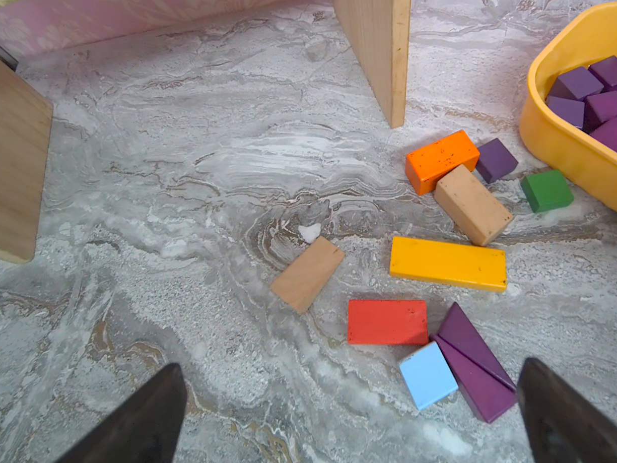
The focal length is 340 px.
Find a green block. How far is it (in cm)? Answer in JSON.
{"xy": [546, 185], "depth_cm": 29.4}
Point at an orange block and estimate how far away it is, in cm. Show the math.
Pixel: (452, 152)
Edge pixels: (408, 178), (474, 145)
Apparent size = √((474 − 408)² + (178 − 145)²) = 74 px
Physical size ≈ 6.4 cm
Depth = focal length × physical size / apparent size = 340 × 6.4 / 74 = 29.4 cm
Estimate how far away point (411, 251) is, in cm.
28.0
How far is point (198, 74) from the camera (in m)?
0.42
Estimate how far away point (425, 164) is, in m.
0.30
